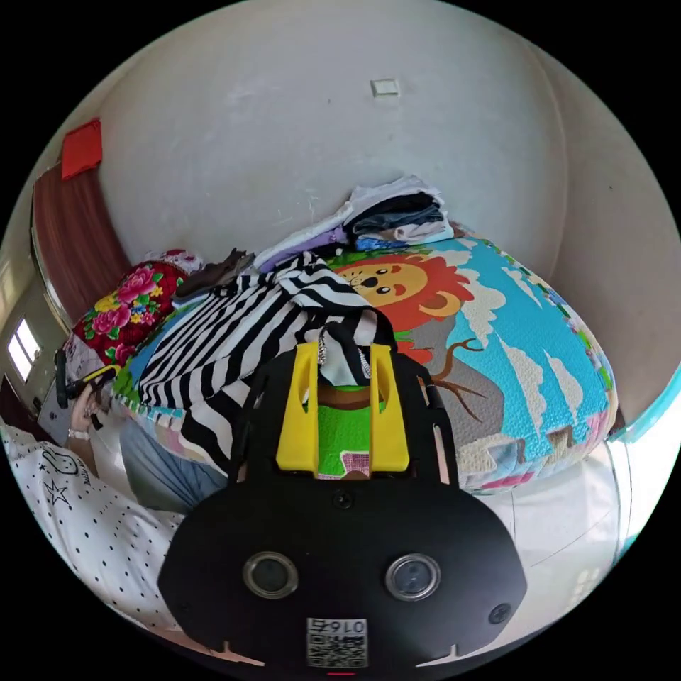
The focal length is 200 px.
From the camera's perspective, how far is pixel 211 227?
103.9 cm

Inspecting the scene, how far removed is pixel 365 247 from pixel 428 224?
10.56 inches

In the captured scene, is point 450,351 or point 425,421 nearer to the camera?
point 425,421

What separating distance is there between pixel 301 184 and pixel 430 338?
3.601 feet

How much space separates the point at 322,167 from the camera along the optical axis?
2.639 ft

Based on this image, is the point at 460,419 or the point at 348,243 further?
the point at 348,243

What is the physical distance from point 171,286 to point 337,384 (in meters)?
1.301

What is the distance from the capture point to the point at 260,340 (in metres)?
0.440

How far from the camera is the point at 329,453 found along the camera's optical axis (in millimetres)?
235

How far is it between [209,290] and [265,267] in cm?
32.3

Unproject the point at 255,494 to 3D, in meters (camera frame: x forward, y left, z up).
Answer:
(0.045, 0.025, -0.042)

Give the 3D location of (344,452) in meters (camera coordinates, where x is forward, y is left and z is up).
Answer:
(0.232, -0.002, -0.133)

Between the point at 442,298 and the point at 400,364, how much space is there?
38.0cm

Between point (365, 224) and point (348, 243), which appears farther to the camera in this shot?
point (348, 243)

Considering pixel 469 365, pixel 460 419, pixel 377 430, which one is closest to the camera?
pixel 377 430

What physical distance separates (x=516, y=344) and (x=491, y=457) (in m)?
0.202

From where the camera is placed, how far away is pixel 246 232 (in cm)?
107.8

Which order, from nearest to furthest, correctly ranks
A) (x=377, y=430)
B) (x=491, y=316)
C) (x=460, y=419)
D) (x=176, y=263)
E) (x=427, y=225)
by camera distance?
(x=377, y=430), (x=460, y=419), (x=491, y=316), (x=427, y=225), (x=176, y=263)

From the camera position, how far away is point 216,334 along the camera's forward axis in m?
0.546

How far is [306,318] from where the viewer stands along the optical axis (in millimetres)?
455

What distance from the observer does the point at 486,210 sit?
0.840m

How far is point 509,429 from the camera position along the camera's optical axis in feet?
0.617

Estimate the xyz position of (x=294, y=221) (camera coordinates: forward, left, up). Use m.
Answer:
(1.031, 0.282, 0.740)
